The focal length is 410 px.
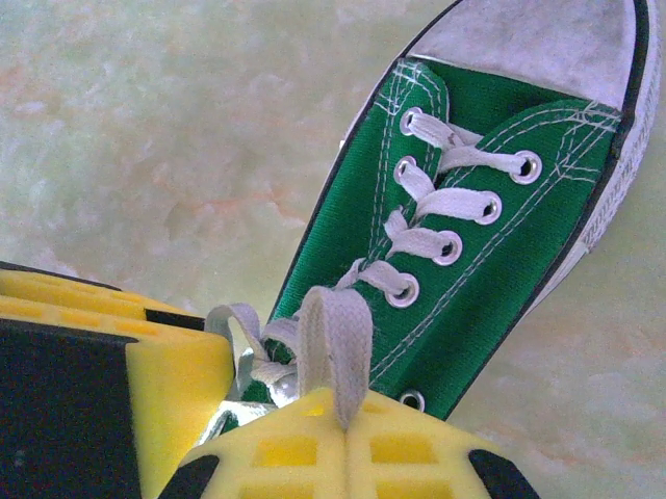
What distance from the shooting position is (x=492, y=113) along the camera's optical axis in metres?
0.121

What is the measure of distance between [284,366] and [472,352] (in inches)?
2.13

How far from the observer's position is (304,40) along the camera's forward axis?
0.654 feet

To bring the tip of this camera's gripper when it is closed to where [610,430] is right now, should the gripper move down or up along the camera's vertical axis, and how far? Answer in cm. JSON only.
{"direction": "down", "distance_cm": 2.1}

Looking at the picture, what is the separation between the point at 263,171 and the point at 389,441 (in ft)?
0.479

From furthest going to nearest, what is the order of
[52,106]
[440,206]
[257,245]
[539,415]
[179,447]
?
[52,106]
[257,245]
[539,415]
[440,206]
[179,447]

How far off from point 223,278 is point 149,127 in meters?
0.102

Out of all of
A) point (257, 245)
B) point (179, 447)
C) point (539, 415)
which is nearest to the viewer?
point (179, 447)

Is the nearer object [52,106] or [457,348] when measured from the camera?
[457,348]

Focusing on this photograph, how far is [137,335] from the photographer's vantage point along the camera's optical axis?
0.091m

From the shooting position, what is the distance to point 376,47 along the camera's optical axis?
18.5 cm

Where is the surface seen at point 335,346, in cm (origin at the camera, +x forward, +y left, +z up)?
(7.6, 0.0, -1.8)

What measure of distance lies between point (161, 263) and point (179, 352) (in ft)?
0.402

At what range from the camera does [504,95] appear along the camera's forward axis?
0.119 meters

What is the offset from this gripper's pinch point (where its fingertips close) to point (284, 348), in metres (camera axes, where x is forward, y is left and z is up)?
(0.014, 0.015, 0.011)

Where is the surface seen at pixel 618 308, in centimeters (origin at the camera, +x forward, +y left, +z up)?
(13.3, -9.4, -1.9)

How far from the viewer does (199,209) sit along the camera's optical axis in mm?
199

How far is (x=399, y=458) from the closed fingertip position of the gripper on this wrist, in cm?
2.2

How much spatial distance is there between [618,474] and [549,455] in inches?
0.75

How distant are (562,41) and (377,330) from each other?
0.099 meters

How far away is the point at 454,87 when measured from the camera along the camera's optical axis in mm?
128

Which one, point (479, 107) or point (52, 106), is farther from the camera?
point (52, 106)

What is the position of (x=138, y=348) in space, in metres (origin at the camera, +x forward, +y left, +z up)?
(0.081, 0.040, -0.020)

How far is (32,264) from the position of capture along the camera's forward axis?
231mm

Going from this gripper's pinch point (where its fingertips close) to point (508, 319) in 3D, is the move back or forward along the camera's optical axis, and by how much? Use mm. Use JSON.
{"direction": "forward", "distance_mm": 24}

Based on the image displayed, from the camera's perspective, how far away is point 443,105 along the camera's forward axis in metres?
0.127

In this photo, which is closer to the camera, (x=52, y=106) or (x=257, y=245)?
(x=257, y=245)
